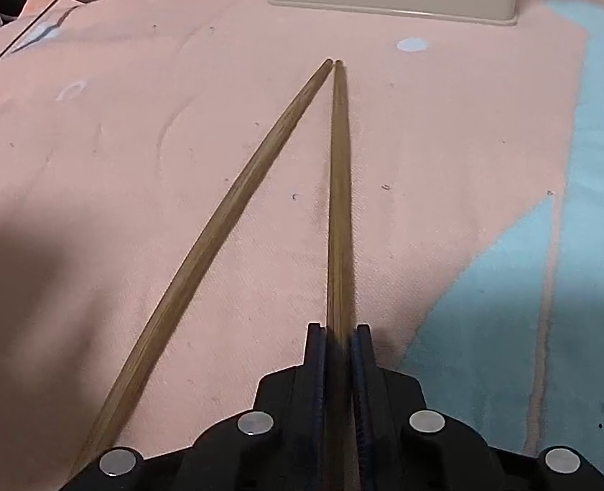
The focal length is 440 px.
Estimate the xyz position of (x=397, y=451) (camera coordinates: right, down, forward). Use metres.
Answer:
(0.018, 0.039, 0.076)

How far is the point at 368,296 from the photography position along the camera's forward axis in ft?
0.459

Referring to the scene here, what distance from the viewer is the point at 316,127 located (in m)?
0.200

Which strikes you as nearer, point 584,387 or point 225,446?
point 225,446

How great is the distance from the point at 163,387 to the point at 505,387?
4.04 inches

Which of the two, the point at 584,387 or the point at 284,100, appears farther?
the point at 284,100

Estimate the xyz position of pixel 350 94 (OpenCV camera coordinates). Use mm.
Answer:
(24, -77, 215)

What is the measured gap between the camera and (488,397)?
4.44 inches

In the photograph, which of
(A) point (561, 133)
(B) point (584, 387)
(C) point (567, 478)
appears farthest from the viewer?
(A) point (561, 133)

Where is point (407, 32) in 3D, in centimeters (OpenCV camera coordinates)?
(6.7, -13.7, 25.6)

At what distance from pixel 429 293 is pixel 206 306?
7.3 cm

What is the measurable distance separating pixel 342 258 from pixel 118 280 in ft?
0.278

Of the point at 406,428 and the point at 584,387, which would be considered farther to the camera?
the point at 584,387

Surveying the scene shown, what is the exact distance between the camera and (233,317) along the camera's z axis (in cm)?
14.1

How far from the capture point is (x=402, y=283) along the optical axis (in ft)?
0.462

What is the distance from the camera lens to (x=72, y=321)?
14.8cm

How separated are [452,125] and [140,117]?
165 millimetres

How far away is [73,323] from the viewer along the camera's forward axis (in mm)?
148

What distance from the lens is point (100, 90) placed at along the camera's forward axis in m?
0.260

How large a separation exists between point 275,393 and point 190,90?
19.8 cm

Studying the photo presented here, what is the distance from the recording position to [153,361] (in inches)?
5.28

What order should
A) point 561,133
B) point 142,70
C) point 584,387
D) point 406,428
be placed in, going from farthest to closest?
point 142,70 > point 561,133 > point 584,387 > point 406,428

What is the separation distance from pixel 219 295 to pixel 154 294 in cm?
2.5
